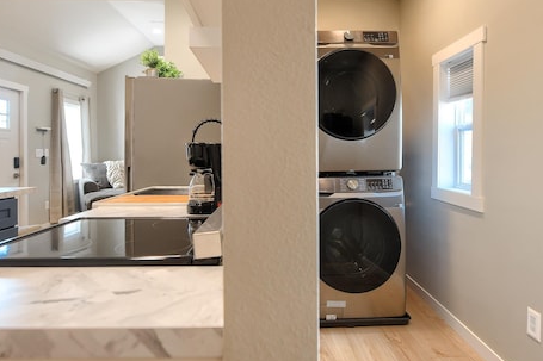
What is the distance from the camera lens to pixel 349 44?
248 cm

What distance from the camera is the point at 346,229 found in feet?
8.30

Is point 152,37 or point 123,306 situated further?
point 152,37

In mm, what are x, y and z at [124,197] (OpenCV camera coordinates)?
(-740, 80, 1904)

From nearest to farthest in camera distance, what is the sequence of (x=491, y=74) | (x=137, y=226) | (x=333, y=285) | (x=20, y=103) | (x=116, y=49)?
(x=137, y=226), (x=491, y=74), (x=333, y=285), (x=20, y=103), (x=116, y=49)

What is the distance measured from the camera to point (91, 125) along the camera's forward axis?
6.89m

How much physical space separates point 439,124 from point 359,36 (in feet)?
2.79

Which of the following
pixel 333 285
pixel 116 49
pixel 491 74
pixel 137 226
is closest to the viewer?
pixel 137 226

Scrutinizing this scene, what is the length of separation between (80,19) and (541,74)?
557 centimetres

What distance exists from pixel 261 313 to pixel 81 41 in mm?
6456

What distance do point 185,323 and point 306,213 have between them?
23cm

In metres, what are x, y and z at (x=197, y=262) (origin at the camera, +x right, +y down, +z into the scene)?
(-0.15, 0.17, 0.79)

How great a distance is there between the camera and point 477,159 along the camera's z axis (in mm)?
2145

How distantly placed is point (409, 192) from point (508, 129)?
1.32m

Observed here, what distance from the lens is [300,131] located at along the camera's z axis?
51cm

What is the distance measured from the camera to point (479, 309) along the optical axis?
7.21ft

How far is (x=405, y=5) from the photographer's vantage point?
313 cm

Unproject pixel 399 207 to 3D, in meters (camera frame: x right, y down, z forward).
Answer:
(0.85, 0.18, 2.48)

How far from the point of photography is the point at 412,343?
231cm

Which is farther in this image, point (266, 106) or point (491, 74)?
point (491, 74)

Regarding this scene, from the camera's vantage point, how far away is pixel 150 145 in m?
3.02

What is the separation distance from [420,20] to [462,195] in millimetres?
1462
